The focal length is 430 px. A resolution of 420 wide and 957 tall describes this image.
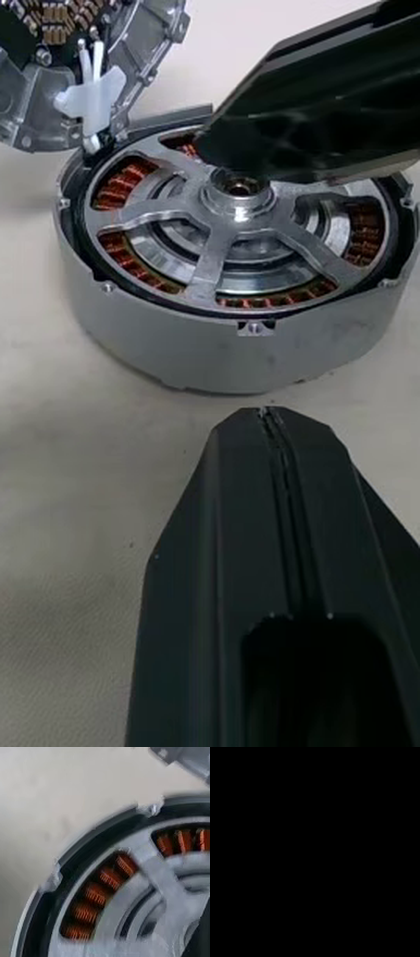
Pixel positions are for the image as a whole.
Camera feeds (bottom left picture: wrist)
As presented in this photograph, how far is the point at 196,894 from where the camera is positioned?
11.8 cm

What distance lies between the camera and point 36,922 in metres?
0.118

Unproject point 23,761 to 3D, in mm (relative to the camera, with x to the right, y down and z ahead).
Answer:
(-32, -36, 182)

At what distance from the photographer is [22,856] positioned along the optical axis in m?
0.159

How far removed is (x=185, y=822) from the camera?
0.420 ft

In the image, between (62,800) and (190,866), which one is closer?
(190,866)

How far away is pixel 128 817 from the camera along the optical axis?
12.7 centimetres

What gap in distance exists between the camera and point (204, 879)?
0.403 feet

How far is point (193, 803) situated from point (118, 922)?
0.044m

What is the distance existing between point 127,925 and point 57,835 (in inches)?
2.21

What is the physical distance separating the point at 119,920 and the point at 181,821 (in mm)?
35

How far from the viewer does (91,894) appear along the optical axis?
12.4 centimetres

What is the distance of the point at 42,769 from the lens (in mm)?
179

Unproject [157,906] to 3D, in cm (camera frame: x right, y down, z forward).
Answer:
(1.5, 1.5, 11.9)

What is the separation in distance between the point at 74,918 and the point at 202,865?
1.56 inches

